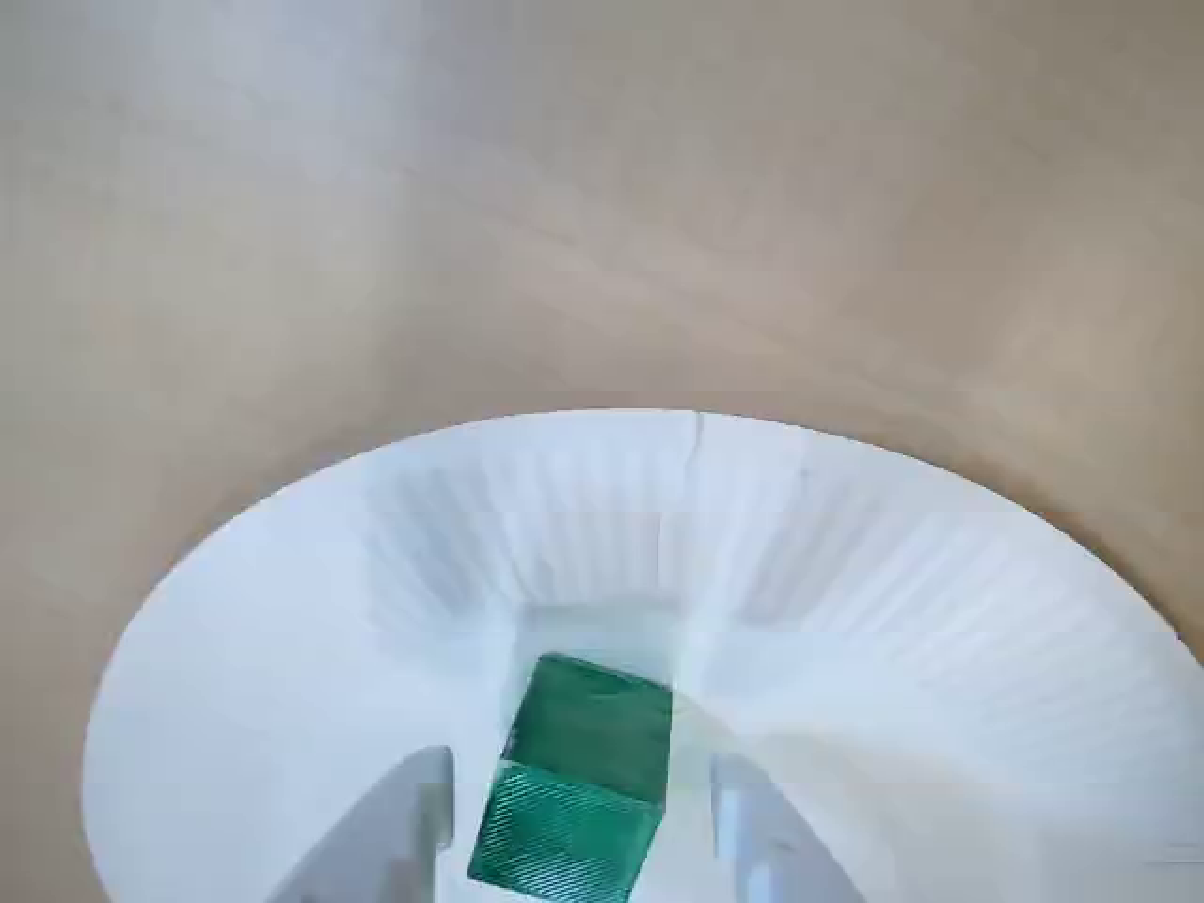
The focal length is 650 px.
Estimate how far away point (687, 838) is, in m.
0.121
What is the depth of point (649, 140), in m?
0.075
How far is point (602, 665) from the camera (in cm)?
10.5
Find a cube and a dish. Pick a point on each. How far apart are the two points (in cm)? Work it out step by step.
Cube: pixel (574, 779), depth ≈ 8.7 cm
Dish: pixel (903, 602), depth ≈ 9.3 cm
Difference in the image plane ≈ 5.2 cm
Depth difference = 9.3 - 8.7 = 0.6 cm
Total distance = sqrt(difference in the image plane^2 + depth difference^2) = sqrt(5.2^2 + 0.6^2) = 5.2 cm
